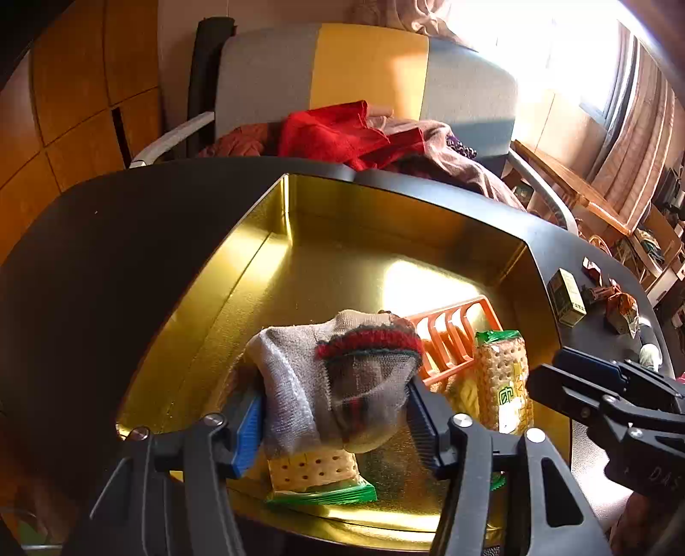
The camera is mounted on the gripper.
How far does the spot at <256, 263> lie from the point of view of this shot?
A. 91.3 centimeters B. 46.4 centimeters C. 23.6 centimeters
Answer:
C. 23.6 centimeters
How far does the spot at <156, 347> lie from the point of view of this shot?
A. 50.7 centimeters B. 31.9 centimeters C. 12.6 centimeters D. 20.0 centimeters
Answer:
C. 12.6 centimeters
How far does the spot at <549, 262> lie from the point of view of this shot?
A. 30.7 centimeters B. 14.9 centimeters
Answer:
A. 30.7 centimeters
